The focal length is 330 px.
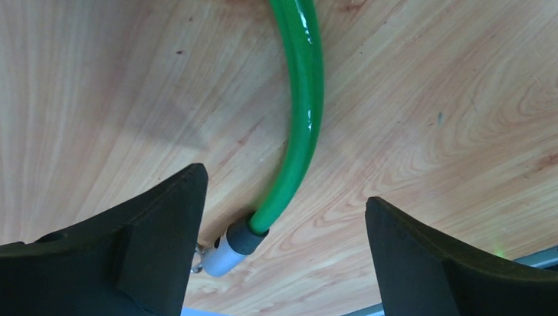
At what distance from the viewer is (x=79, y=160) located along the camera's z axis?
0.542 feet

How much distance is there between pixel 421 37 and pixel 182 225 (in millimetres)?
120

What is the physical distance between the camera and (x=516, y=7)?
4.15 inches

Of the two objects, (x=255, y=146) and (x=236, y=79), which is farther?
(x=255, y=146)

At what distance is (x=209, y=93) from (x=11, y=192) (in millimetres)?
143

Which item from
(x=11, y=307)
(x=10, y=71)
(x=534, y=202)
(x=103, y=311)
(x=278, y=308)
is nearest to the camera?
(x=11, y=307)

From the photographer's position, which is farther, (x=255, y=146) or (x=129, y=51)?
(x=255, y=146)

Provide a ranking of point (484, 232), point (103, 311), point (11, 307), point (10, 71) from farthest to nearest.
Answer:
1. point (484, 232)
2. point (10, 71)
3. point (103, 311)
4. point (11, 307)

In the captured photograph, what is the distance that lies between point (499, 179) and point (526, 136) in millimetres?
36

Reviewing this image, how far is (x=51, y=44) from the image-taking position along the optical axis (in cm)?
11.6

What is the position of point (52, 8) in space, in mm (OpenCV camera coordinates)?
(-73, -48, 106)

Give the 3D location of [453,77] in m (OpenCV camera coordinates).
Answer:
(0.068, -0.031, 0.127)

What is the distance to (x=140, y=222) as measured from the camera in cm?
10.1

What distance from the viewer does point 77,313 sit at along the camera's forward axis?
69mm

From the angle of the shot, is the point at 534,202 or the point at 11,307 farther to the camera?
the point at 534,202

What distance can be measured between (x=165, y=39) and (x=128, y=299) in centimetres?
8.4

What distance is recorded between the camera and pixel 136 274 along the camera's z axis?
3.82 inches

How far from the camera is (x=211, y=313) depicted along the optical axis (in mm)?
404

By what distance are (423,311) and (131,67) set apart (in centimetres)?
12.6

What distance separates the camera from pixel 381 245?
0.124 m

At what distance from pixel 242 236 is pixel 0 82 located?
0.133m

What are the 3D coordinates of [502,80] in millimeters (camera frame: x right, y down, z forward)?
(88, -31, 128)

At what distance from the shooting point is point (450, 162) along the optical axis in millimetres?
168
